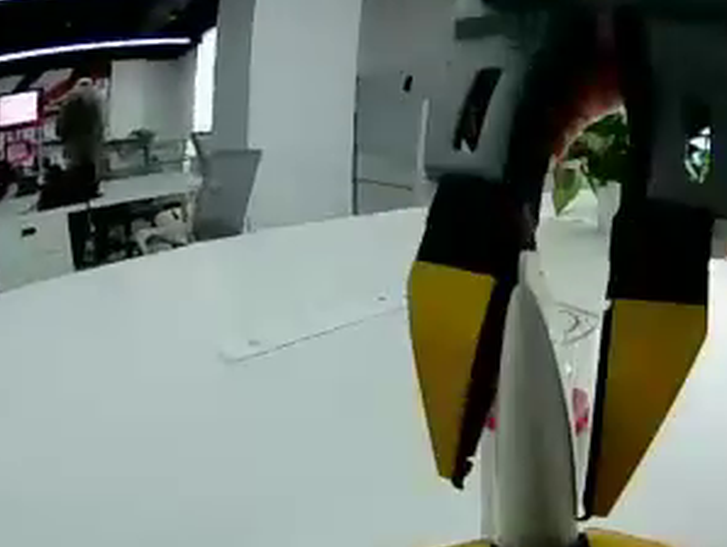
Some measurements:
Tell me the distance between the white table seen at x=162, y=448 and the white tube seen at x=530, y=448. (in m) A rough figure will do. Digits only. 0.38
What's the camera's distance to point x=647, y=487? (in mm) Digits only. 297
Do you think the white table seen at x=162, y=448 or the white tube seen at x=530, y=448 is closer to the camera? white tube
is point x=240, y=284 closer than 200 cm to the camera yes
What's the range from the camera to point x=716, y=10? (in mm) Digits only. 101
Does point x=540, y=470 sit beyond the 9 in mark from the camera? no
